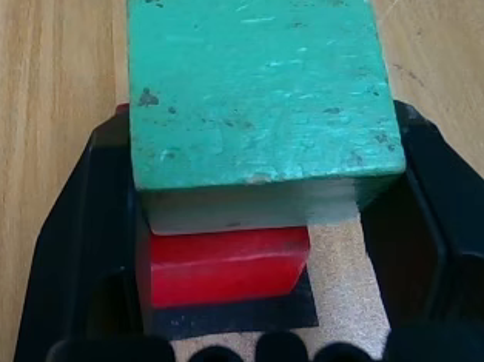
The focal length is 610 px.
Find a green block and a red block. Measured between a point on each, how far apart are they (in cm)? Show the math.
Green block: at (264, 116), depth ≈ 8.9 cm
Red block: at (244, 264), depth ≈ 12.2 cm
Gap in the image plane ≈ 3.1 cm
Depth gap = 12.2 − 8.9 = 3.3 cm
Straight-line distance = √(gap in the image plane² + depth gap²) = √(3.1² + 3.3²) = 4.5 cm
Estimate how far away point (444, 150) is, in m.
0.10
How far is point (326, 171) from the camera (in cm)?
8.5
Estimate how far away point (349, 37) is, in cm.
9.3
